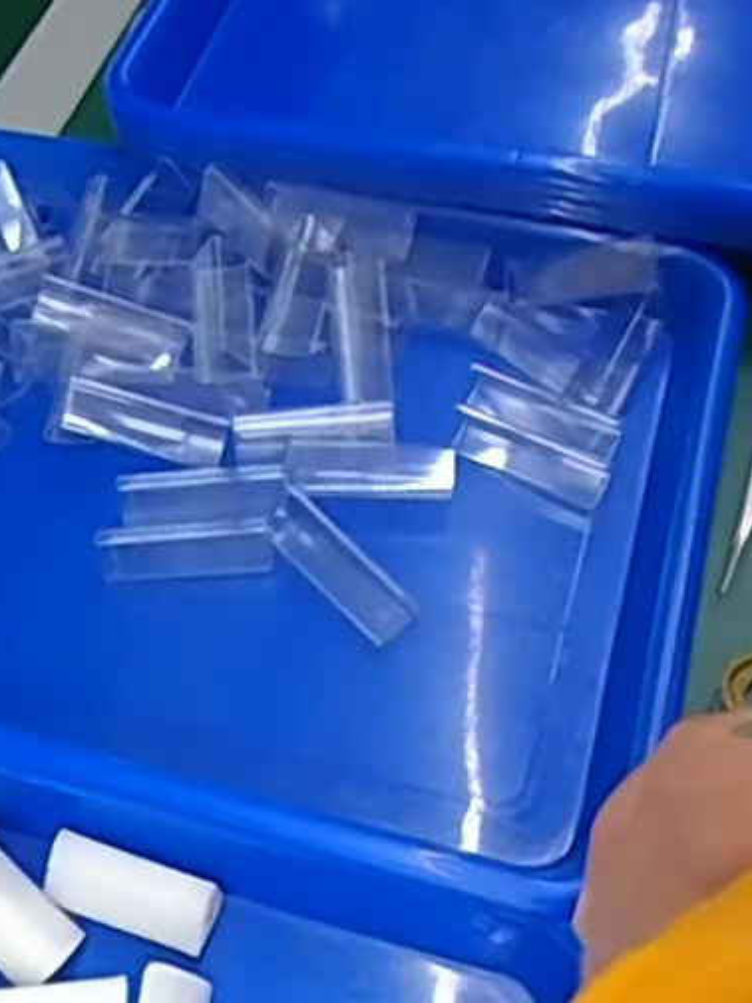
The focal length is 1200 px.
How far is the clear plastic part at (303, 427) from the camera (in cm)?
39.7
